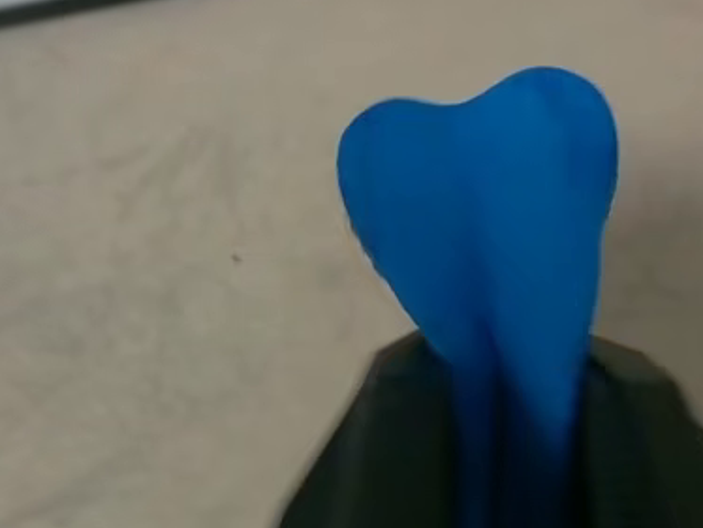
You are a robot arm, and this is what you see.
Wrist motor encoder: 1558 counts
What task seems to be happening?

Gripping or handling an object

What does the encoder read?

The wrist motor encoder reads 1558 counts.

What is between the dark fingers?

A blue, two-lobed object

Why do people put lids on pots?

A lid keeps heat and steam in, so food cooks faster.

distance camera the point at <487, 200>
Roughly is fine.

Around 9 centimetres.

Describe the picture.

A smooth blue object with two rounded lobes sits between two dark gripper fingers, above a plain beige surface.

